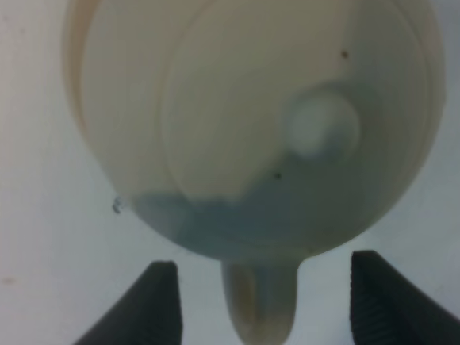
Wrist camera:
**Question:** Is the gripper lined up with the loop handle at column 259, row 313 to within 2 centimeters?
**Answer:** No.

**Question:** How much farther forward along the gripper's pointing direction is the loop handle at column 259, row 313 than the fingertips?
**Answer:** About 4.3 centimeters.

